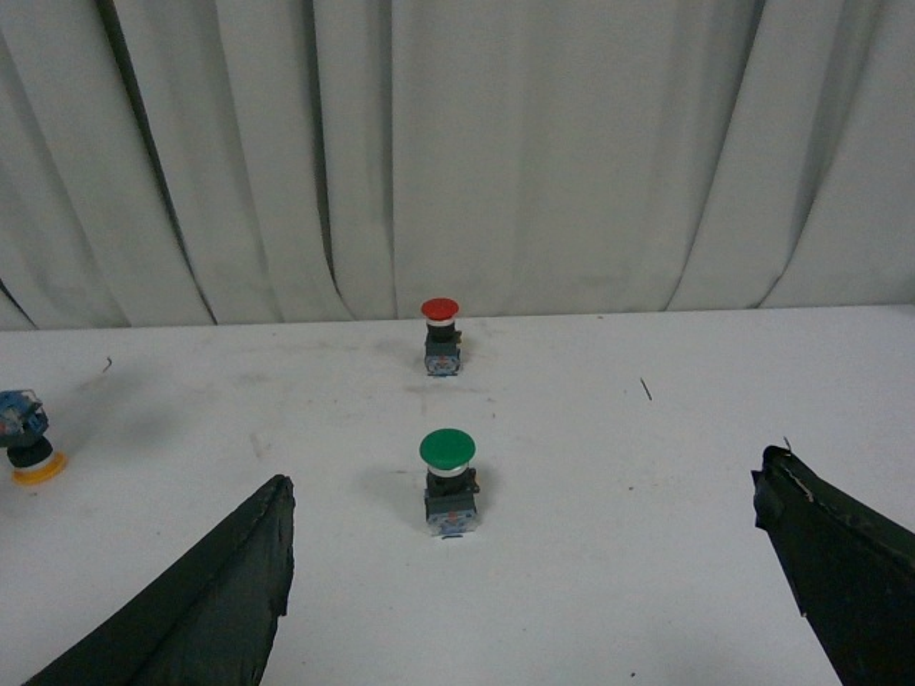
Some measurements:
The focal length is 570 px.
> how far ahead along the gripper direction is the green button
230 mm
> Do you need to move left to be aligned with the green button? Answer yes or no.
Yes
